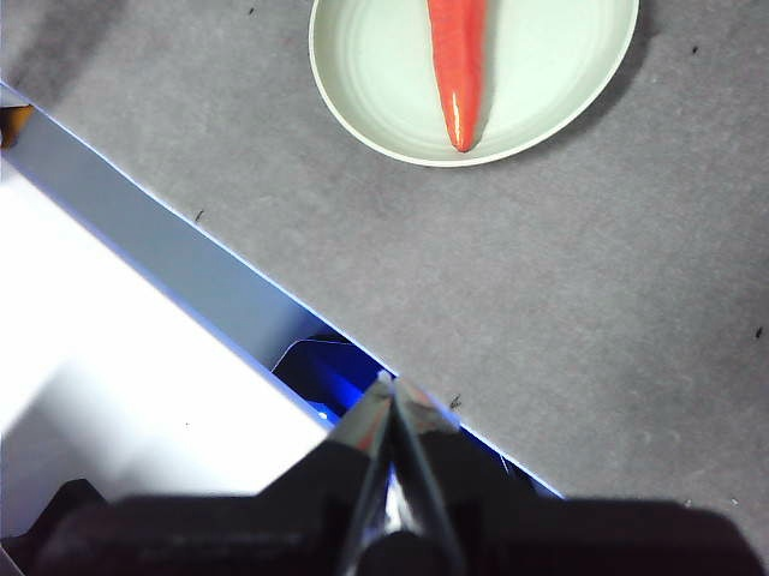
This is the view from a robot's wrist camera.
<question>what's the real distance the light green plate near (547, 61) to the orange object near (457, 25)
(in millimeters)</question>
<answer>Around 60 mm</answer>
